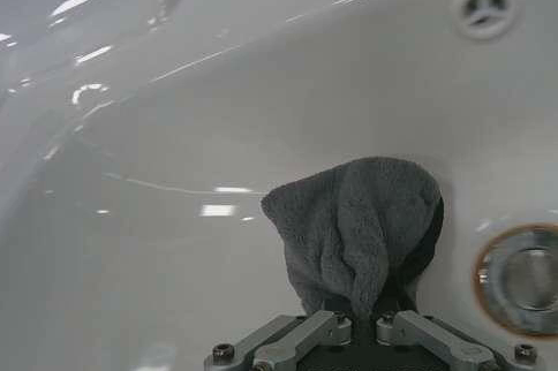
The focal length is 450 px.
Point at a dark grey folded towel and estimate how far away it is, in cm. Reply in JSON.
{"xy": [359, 232], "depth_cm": 20.2}
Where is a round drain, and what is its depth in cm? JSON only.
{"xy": [540, 279], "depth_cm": 22.7}
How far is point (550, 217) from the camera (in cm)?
23.5
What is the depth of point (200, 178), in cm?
29.1
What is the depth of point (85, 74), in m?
0.294
